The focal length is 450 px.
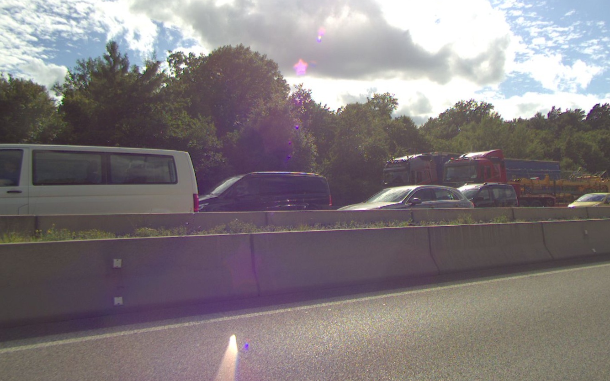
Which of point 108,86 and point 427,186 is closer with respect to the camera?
point 427,186

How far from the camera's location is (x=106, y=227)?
6317 millimetres

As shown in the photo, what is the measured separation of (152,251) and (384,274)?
3.66m

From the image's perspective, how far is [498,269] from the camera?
8.28 m

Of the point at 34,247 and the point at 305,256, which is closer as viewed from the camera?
the point at 34,247

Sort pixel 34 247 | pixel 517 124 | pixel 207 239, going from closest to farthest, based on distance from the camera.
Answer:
pixel 34 247, pixel 207 239, pixel 517 124

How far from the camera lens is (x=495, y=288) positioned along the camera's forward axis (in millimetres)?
6805

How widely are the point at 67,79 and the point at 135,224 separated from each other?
71.3 meters

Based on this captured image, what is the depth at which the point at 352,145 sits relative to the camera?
156 feet

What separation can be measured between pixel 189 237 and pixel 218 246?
0.41m

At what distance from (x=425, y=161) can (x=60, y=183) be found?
24.0 meters

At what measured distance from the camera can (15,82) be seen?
30.2m

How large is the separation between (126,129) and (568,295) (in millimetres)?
38858

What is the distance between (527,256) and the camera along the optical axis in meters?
9.49

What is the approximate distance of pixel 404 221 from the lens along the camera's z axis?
845 cm

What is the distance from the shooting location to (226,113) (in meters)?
53.2

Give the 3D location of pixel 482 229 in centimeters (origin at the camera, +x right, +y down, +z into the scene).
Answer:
(347, 73, 907)

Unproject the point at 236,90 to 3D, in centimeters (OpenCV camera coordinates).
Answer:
(-881, -1223, 5650)

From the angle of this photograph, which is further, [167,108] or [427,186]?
[167,108]

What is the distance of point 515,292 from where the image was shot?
6.44m

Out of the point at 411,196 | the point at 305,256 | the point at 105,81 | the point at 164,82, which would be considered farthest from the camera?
the point at 105,81

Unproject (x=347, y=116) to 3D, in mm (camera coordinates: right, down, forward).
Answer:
(4433, -7578, 47865)

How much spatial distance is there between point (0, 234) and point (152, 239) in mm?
2043
